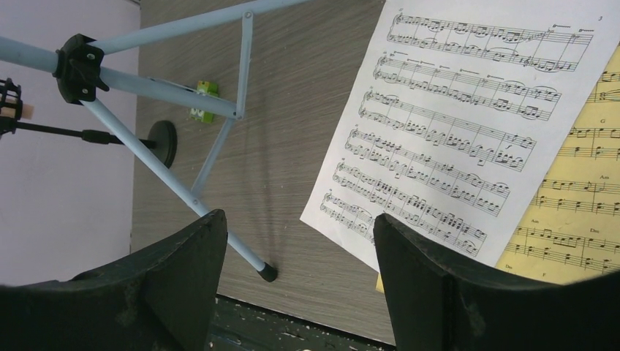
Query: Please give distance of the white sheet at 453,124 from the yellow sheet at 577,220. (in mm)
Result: 123
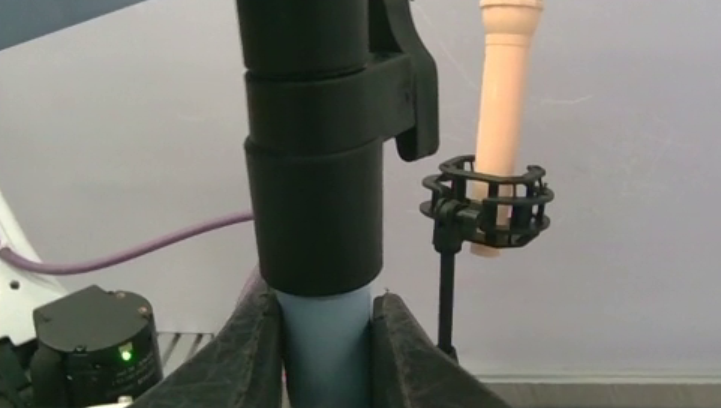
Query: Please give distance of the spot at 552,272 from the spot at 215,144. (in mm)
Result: 415
